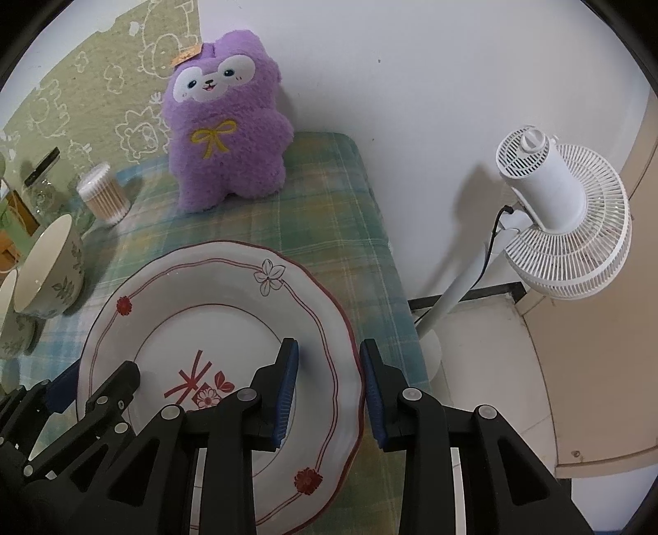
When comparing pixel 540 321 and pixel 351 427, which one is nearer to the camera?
pixel 351 427

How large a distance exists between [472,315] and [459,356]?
0.655ft

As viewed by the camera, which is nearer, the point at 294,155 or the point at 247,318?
the point at 247,318

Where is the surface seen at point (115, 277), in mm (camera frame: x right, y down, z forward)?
(-220, -5, 196)

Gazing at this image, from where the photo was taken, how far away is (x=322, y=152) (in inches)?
11.35

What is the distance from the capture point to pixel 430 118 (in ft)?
1.042

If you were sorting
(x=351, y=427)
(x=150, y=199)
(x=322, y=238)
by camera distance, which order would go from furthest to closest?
(x=150, y=199), (x=322, y=238), (x=351, y=427)

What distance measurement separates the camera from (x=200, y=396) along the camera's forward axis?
0.122 m

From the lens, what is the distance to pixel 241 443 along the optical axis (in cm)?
5.7

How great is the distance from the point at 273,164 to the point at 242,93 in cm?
8.3

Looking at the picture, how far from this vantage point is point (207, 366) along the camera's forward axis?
0.434ft

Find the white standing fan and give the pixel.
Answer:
[563,222]

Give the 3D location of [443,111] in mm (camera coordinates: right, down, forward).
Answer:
(186, -272, 305)

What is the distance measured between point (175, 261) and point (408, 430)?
6.24 inches

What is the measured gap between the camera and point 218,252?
0.482 feet

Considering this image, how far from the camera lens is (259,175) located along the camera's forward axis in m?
0.221

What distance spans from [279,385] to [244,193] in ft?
0.662

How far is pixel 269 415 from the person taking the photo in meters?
0.072
